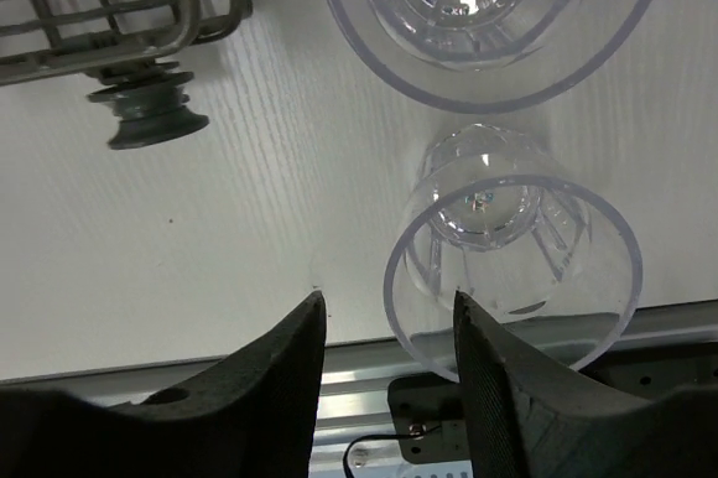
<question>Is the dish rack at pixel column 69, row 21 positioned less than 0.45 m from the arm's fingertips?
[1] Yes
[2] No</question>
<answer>[1]</answer>
